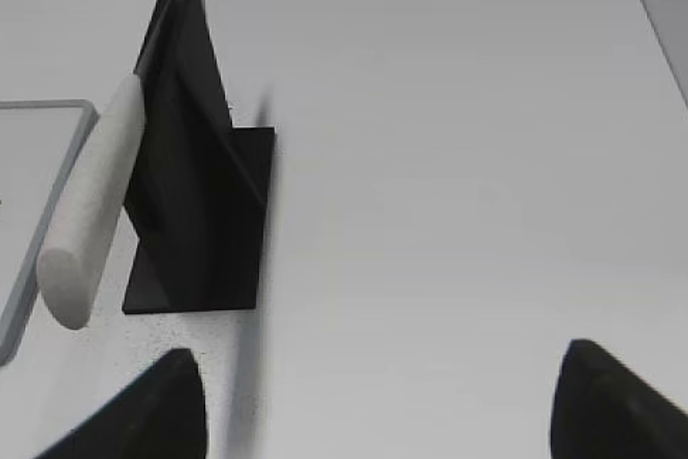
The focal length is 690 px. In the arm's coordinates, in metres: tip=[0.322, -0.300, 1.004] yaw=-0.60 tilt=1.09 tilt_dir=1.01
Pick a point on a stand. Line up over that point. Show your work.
Stand: at (203, 211)
Where the gripper would land: below the image
Gap right in the image ~ -0.115 m
Gap up in the image ~ 0.221 m
Image right, in the arm's axes = (cos(yaw), sin(yaw)) = (cos(-0.60), sin(-0.60)) = (0.825, -0.565)
Image up, in the arm's axes = (-sin(yaw), cos(yaw)) = (0.565, 0.825)
Move = gap right * image right + gap up * image up = -0.115 * (0.825, -0.565) + 0.221 * (0.565, 0.825) = (0.030, 0.247) m
New position = tip + move = (0.322, -0.300) + (0.030, 0.247) = (0.352, -0.053) m
Distance to move = sqrt(0.030**2 + 0.247**2) = 0.249 m
Already lined up (within 0.02 m)? 0.249 >= 0.02, so no
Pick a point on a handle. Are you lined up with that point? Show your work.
Handle: at (92, 197)
Where the gripper would land: below the image
Gap right in the image ~ -0.116 m
Gap up in the image ~ 0.133 m
Image right, in the arm's axes = (cos(yaw), sin(yaw)) = (cos(-0.60), sin(-0.60)) = (0.825, -0.565)
Image up, in the arm's axes = (-sin(yaw), cos(yaw)) = (0.565, 0.825)
Move = gap right * image right + gap up * image up = -0.116 * (0.825, -0.565) + 0.133 * (0.565, 0.825) = (-0.021, 0.175) m
New position = tip + move = (0.322, -0.300) + (-0.021, 0.175) = (0.301, -0.125) m
Distance to move = sqrt((-0.021)**2 + 0.175**2) = 0.176 m
Lined up (within 0.02 m)? 0.176 >= 0.02, so no
